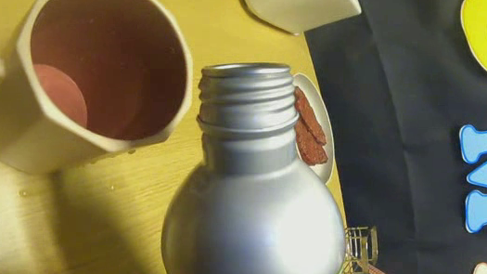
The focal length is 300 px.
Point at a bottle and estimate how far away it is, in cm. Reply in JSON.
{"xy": [251, 244], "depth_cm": 8.0}
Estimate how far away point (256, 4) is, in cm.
47.4
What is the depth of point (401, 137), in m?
0.71
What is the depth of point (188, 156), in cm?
30.3
